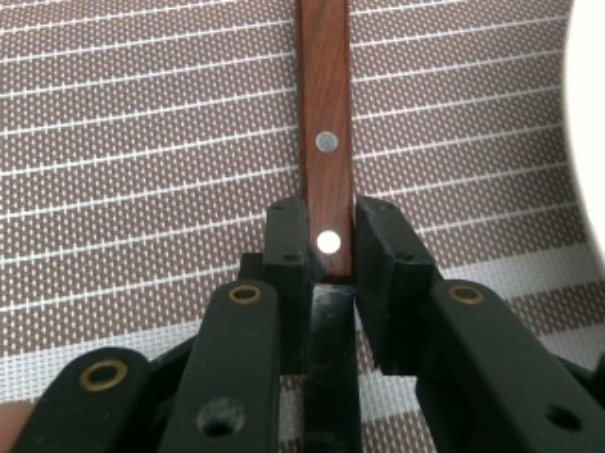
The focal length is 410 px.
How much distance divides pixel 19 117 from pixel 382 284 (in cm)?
11.7

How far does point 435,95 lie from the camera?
5.19 inches

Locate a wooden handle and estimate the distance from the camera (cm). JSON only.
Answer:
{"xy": [322, 114], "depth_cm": 10.2}

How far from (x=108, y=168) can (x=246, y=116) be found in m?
0.044

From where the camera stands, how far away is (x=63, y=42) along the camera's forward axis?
0.421 feet

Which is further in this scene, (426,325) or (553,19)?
(553,19)

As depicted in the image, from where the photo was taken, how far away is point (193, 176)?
119 mm

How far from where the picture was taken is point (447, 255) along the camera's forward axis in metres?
0.118

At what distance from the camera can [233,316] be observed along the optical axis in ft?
0.220

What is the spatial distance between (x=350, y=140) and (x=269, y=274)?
1.72 inches

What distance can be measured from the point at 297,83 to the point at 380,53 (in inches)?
1.51

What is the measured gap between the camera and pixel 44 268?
109 millimetres

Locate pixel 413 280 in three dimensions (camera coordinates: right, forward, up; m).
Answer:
(0.020, 0.076, -0.010)

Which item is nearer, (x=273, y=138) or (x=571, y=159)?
(x=571, y=159)

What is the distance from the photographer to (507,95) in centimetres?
13.3

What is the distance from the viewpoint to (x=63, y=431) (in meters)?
0.048

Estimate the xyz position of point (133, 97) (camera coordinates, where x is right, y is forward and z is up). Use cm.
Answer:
(-5.2, 12.4, 4.0)

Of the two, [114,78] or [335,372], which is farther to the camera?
[114,78]
